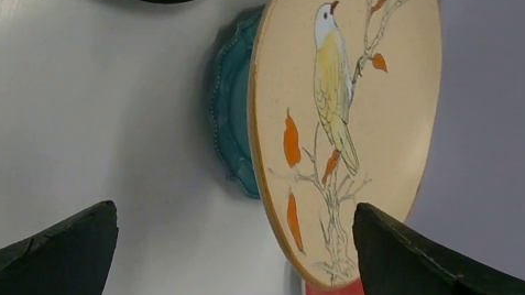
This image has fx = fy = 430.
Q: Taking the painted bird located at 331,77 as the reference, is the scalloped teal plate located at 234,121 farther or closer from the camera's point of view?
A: farther
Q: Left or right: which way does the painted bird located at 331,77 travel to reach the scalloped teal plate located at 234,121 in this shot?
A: left
